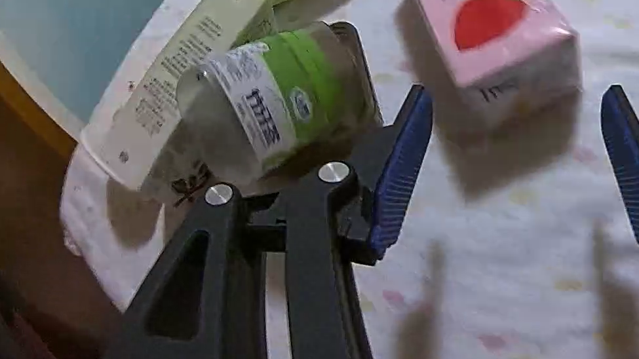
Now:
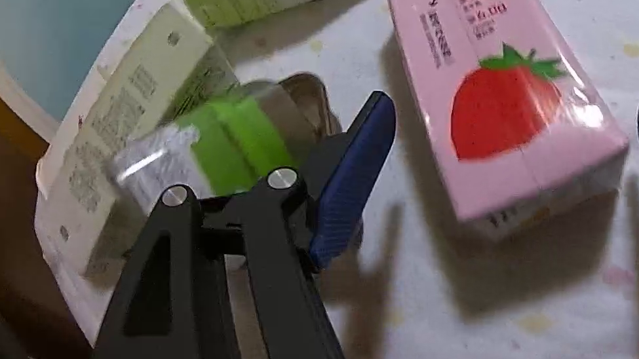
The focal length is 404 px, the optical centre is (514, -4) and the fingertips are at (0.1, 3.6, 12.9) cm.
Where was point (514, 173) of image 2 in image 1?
[498, 54]
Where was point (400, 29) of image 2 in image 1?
out of view
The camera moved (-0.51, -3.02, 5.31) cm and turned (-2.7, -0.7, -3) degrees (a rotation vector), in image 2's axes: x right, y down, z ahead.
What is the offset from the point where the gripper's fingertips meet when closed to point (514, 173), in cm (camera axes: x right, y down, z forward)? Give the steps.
In image 1: (498, 54)
Lens distortion: too large to triangulate
Depth by eye: about 9.5 cm
Right of the camera: about 0.0 cm
Down from the camera: about 4.5 cm
From the fingertips = (right, down, depth) - fingertips = (0.0, 4.5, 9.5) - (0.1, 3.6, 12.9) = (-0.1, 0.9, -3.4) cm
Would the fingertips close on that exact spot? maybe
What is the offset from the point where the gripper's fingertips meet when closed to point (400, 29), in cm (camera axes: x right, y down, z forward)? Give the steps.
In image 1: out of view, so can't triangulate
Depth by eye: about 13.6 cm
Right of the camera = (x - centre x) * depth / focal length = (400 - 514) * 13.6 / 404 = -3.8 cm
Down from the camera = (y - centre y) * depth / focal length = (29 - (-4)) * 13.6 / 404 = 1.1 cm
From the fingertips = (right, down, depth) - fingertips = (-3.8, 1.1, 13.6) - (0.1, 3.6, 12.9) = (-3.9, -2.5, 0.7) cm
Would the fingertips close on that exact spot? no
